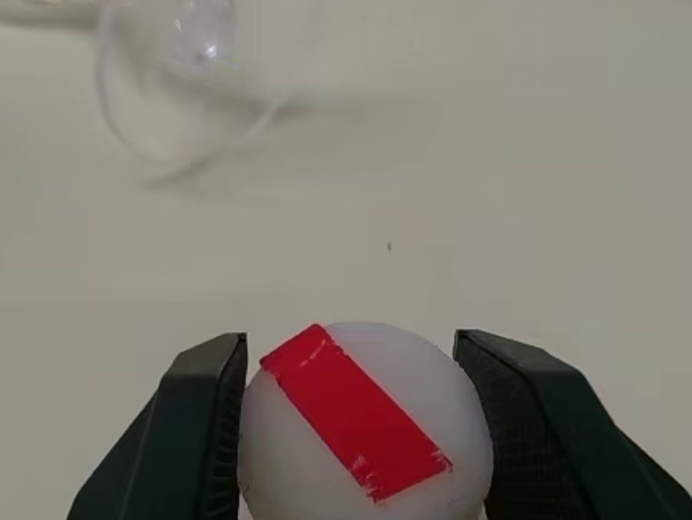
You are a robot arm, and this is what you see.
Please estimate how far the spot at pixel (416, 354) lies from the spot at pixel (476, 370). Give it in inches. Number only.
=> 0.5
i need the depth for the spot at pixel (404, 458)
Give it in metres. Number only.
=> 0.075
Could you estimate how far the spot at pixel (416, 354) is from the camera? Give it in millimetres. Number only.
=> 87
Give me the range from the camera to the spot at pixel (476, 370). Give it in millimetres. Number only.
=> 95
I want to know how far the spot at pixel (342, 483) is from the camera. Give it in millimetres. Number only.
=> 75
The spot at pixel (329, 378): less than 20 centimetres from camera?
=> yes
